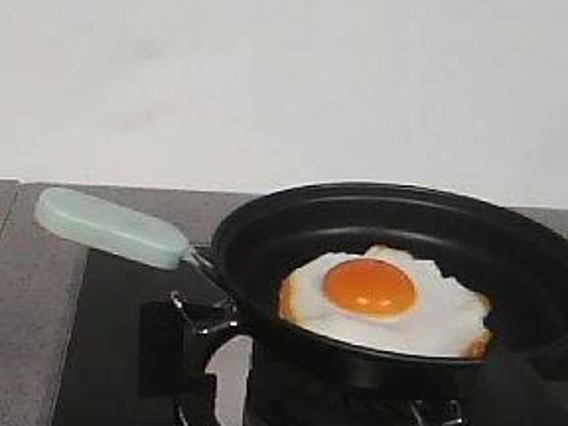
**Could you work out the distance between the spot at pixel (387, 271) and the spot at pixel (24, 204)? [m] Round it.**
0.32

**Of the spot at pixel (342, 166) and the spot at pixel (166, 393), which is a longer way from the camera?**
spot at pixel (342, 166)

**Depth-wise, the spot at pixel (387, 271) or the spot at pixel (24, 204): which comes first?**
spot at pixel (387, 271)

